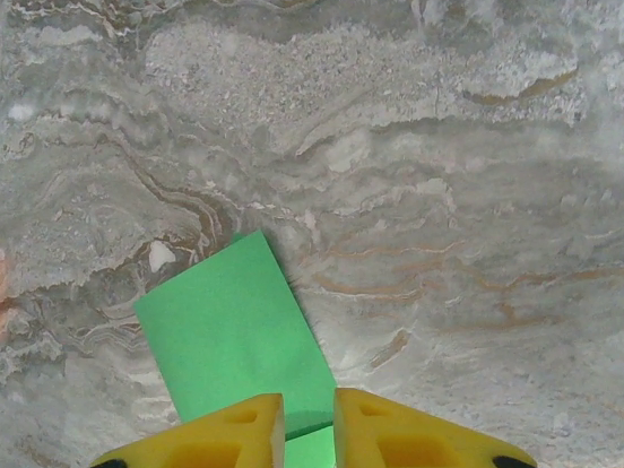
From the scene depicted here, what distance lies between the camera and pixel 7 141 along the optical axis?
1.122 ft

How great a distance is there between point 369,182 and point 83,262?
21.3 centimetres

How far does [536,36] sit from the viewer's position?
0.170 m

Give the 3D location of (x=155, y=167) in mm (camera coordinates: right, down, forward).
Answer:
(-95, -40, 266)

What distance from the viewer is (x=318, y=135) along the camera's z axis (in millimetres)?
214

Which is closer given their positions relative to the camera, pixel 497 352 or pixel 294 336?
pixel 497 352

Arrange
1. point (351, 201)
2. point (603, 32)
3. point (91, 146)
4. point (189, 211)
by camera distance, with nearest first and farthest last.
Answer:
1. point (603, 32)
2. point (351, 201)
3. point (189, 211)
4. point (91, 146)

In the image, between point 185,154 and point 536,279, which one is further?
point 185,154

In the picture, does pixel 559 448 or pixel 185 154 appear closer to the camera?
pixel 559 448

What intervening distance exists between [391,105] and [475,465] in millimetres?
163

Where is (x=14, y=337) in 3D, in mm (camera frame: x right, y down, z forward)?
(-238, 83, 343)

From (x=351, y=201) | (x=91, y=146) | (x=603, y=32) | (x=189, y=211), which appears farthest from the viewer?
(x=91, y=146)

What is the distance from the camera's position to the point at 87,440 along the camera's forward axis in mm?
303

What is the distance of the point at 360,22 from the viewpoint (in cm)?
20.3

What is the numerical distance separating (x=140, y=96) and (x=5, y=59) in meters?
0.161

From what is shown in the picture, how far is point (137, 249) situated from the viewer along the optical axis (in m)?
0.274

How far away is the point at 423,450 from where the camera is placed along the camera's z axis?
71 millimetres

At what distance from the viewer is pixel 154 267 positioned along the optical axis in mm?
267

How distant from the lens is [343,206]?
0.208 m

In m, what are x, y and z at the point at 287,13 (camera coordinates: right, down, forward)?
(-0.012, -0.110, 0.221)

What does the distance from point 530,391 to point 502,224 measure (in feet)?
0.218

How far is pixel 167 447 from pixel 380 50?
182 mm

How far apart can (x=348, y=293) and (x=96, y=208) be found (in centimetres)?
18.8
